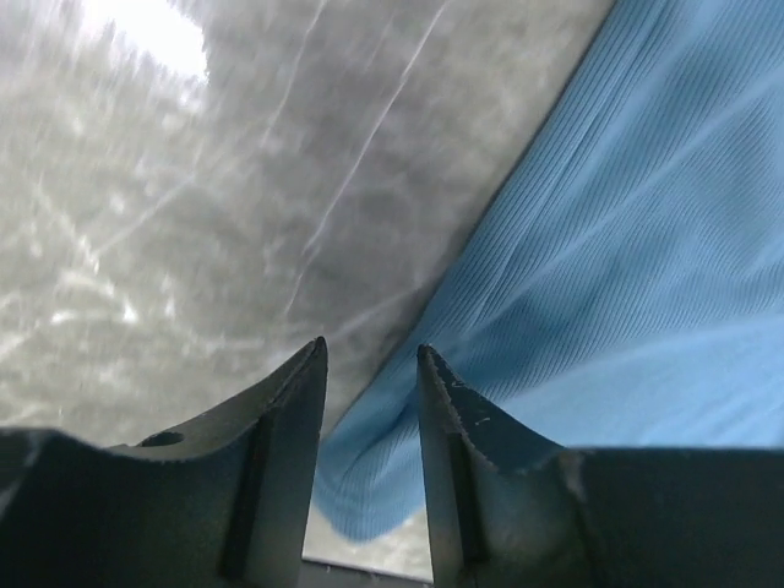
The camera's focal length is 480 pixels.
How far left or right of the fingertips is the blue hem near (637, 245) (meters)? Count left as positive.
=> -0.087
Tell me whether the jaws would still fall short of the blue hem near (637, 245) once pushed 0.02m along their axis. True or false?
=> True
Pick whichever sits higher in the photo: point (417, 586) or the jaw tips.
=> The jaw tips
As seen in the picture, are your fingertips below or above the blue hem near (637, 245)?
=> Below
